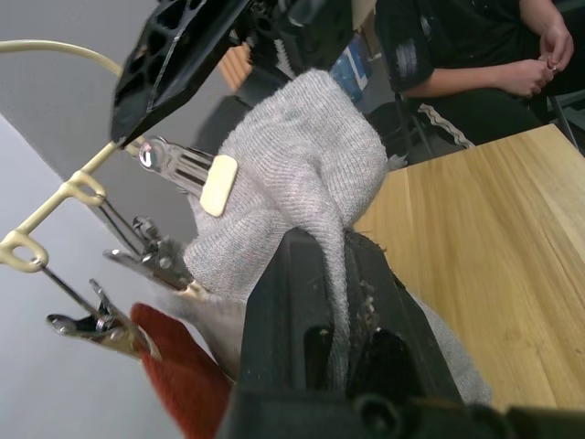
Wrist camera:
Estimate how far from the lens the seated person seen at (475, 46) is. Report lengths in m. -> Its depth is about 0.908 m.
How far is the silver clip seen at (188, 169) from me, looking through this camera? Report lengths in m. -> I'd estimate 0.126 m.
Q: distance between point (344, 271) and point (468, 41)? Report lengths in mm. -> Roughly 1045 mm in a straight line.
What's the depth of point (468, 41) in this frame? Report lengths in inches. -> Approximately 35.7 in.
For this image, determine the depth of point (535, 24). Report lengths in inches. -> The camera is 33.8 in from point (535, 24).
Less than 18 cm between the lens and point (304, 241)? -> yep
